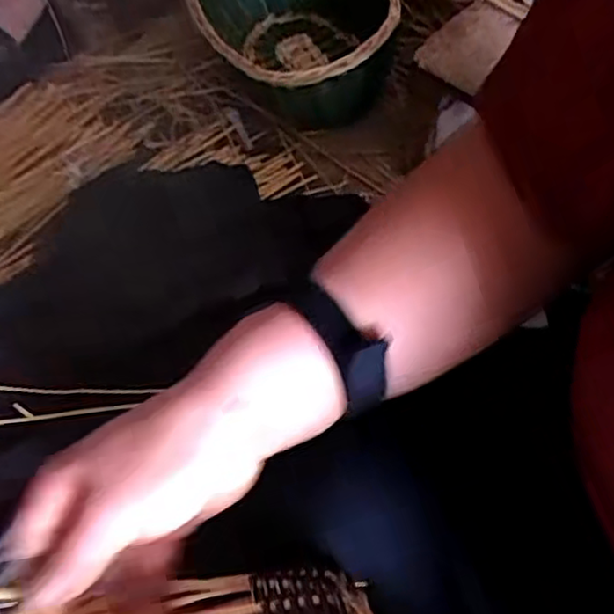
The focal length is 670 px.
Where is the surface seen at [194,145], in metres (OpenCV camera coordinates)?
(-0.187, -0.276, 1.249)

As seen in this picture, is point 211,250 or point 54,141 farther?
point 54,141

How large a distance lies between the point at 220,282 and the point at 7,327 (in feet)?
0.952

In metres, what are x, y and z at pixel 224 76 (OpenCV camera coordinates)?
(-0.151, -0.448, 1.412)

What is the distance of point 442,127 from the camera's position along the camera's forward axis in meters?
1.177

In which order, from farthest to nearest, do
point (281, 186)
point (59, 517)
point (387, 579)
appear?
1. point (281, 186)
2. point (387, 579)
3. point (59, 517)

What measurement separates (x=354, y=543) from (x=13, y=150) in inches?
40.38

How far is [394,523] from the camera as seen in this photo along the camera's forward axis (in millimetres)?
424

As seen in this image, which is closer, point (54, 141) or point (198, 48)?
point (54, 141)

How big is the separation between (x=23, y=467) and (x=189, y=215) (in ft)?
1.408

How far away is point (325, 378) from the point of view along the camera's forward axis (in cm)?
32.6

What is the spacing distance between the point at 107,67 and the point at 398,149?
617 millimetres

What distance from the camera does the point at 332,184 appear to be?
3.904 ft

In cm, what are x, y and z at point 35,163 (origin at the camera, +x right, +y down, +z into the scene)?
(-43.7, -23.1, 122.0)

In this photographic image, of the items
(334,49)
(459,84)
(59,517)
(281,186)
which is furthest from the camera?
(334,49)

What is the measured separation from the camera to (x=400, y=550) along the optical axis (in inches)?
16.68

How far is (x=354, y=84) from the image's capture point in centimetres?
130.7

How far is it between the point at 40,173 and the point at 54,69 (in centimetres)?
30.2

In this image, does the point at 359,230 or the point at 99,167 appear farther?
the point at 99,167

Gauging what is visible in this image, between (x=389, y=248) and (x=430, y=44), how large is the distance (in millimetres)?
725

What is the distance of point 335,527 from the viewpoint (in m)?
0.422

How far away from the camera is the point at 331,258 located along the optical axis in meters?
0.353

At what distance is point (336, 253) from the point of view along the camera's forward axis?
35.3 cm
